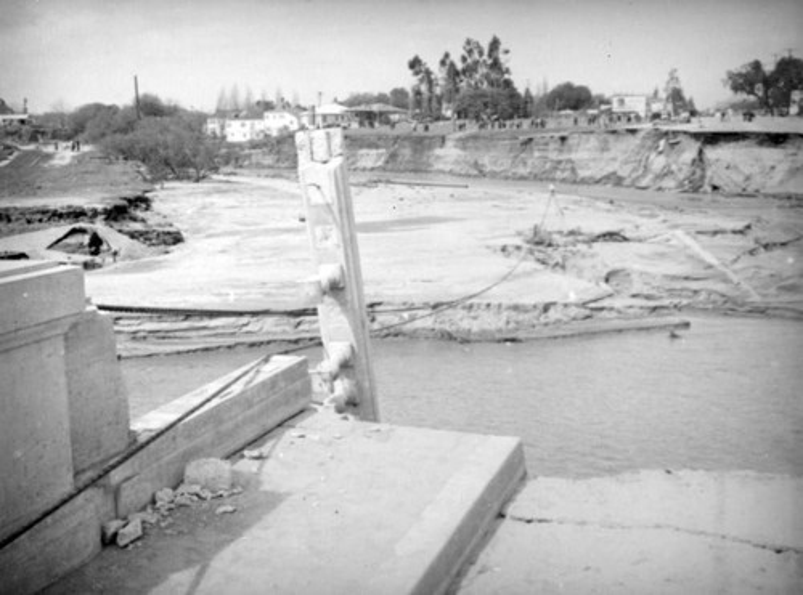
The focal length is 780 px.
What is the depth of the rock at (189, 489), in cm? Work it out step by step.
Opposite edges: (176, 489), (202, 491)
Actual span ≈ 15.6 cm
Apparent span = sqrt((202 - 176)^2 + (491 - 489)^2) = 26 px
Distance = focal length * actual span / apparent span = 780 * 15.6 / 26 = 468.0 cm
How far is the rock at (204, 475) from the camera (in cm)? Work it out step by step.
Opposite edges: (183, 475), (233, 475)
Actual span ≈ 30.4 cm
Apparent span = 233 - 183 = 50 px
Distance = focal length * actual span / apparent span = 780 * 30.4 / 50 = 474.2 cm
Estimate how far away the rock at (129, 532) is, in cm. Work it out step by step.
Opposite edges: (116, 545), (142, 521)
Actual span ≈ 18.7 cm
Apparent span = sqrt((142 - 116)^2 + (545 - 521)^2) = 35 px
Distance = focal length * actual span / apparent span = 780 * 18.7 / 35 = 416.7 cm
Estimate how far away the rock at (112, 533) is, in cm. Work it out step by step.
Opposite edges: (119, 518), (104, 545)
Actual span ≈ 16.2 cm
Apparent span = sqrt((119 - 104)^2 + (545 - 518)^2) = 31 px
Distance = focal length * actual span / apparent span = 780 * 16.2 / 31 = 407.6 cm
